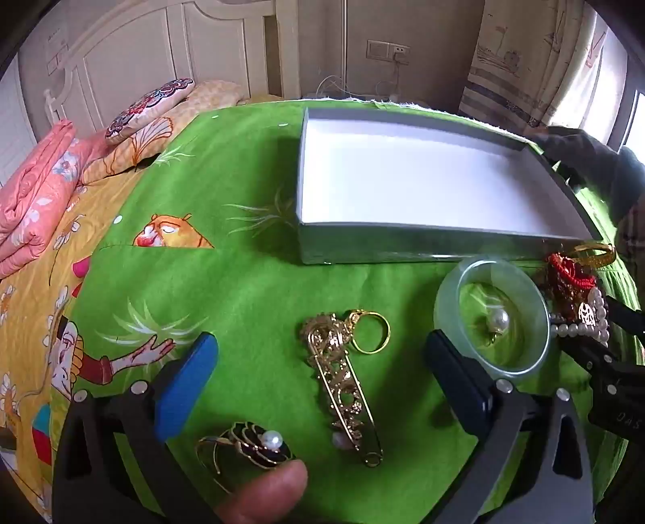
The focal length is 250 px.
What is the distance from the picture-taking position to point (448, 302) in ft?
0.355

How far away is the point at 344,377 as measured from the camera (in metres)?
0.103

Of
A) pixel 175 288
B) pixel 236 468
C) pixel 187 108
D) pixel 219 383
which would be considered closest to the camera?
pixel 236 468

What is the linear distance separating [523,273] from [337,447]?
0.464 feet

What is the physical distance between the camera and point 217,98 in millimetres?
654

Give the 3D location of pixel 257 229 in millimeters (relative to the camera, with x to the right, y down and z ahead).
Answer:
(-42, -23, 157)

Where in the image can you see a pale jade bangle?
(448, 290)

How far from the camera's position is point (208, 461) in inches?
3.07

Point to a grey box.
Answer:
(403, 246)

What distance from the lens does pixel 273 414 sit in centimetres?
9.5

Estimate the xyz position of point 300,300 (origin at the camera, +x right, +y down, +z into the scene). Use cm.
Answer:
(-1.1, 1.8, 12.8)

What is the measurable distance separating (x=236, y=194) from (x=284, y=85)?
34.67 inches

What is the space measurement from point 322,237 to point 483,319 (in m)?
0.103

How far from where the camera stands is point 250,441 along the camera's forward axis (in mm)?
74

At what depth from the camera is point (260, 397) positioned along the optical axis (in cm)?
9.9

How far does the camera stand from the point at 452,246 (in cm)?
12.8

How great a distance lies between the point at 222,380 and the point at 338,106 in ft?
1.164

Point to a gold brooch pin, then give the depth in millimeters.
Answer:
(346, 387), 100 millimeters

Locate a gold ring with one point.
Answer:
[372,332]

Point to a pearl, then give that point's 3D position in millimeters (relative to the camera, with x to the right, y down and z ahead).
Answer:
[273, 440], at (-18, 65, 75)

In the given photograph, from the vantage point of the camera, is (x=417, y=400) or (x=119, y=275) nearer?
(x=417, y=400)

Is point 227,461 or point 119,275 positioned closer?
point 227,461
